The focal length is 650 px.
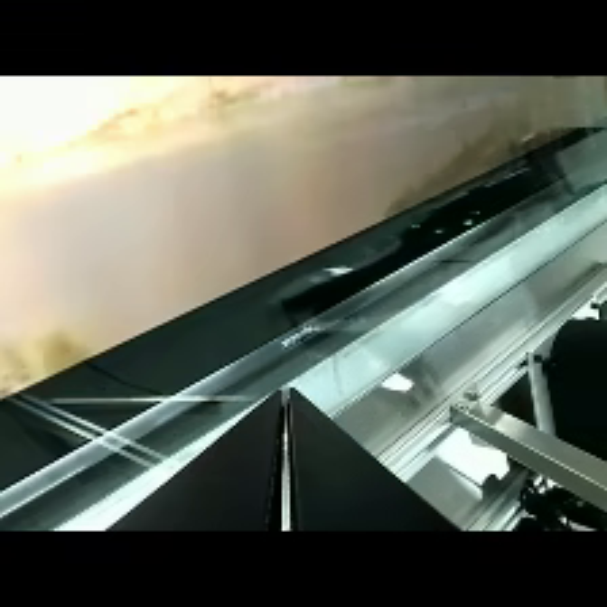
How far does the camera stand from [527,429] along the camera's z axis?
1.562 feet

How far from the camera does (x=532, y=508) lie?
0.607 meters

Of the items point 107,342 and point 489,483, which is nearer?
point 107,342

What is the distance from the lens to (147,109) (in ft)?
1.162

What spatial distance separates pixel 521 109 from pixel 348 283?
28.7 cm

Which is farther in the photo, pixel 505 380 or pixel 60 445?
pixel 505 380

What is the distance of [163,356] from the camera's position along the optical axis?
1.237 feet

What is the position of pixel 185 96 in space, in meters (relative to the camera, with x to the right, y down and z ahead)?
(-0.055, -0.124, 0.369)

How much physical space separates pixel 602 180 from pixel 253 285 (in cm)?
50.4

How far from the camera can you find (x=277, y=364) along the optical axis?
0.430 m

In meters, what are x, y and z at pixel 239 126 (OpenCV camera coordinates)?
(-0.026, -0.115, 0.397)

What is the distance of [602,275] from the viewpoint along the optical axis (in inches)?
28.28

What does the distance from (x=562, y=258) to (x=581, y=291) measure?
0.048 m

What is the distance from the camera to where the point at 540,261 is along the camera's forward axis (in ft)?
2.078

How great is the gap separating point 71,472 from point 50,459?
0.046 ft

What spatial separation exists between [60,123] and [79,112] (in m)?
0.012

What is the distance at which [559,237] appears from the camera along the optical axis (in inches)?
25.89

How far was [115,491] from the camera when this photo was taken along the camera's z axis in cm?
34.4

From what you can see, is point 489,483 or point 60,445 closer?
point 60,445

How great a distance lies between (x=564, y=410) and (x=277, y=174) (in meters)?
0.390

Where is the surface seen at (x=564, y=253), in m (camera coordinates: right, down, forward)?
(0.290, -0.062, 0.668)
